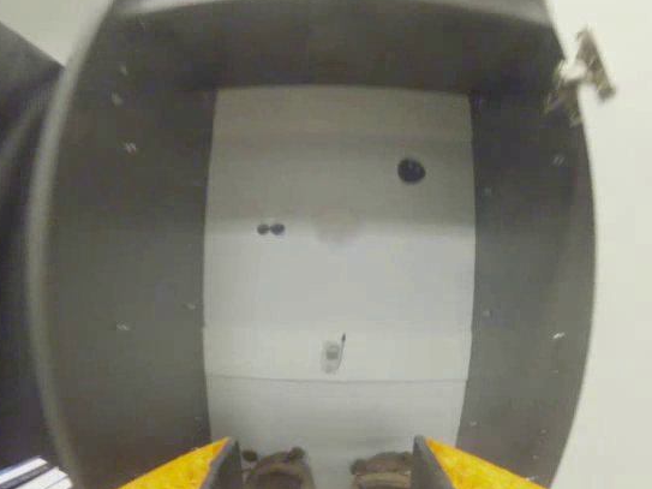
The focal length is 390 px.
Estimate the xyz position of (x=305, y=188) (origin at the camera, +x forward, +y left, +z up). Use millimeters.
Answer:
(520, 27, 87)

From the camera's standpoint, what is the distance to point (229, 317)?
0.507 meters

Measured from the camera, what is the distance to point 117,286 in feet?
0.936

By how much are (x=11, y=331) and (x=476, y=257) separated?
86.5 centimetres

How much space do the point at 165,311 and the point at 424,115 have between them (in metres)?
0.436

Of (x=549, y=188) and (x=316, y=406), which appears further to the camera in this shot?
(x=316, y=406)

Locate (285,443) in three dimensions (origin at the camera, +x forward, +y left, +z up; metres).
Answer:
(0.487, 0.061, -0.320)

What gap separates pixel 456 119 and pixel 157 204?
406 mm

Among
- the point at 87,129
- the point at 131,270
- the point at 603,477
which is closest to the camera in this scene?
the point at 603,477

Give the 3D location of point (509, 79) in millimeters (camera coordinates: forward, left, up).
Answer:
(365, -197, 214)

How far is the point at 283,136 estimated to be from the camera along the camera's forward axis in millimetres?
521

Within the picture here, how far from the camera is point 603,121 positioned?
0.692 ft

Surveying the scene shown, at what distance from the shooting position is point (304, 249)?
51.4 centimetres

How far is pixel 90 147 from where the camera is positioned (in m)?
0.243

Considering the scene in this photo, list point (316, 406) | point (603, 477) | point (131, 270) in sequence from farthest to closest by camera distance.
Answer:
point (316, 406) > point (131, 270) > point (603, 477)

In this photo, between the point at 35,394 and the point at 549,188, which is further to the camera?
the point at 35,394

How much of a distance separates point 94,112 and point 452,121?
0.443 m

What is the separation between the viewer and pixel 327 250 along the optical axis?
51.3 cm

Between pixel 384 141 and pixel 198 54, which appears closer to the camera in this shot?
pixel 198 54

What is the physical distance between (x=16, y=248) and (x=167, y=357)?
57.1 cm

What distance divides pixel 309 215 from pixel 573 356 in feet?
1.218

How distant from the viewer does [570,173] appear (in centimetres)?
26.0

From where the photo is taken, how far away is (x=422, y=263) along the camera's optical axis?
50.7 centimetres
